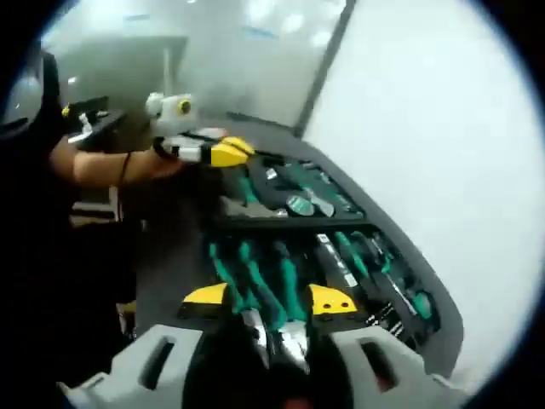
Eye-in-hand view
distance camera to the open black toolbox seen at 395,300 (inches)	7.9
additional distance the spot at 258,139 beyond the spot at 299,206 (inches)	14.1
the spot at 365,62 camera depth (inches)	22.6
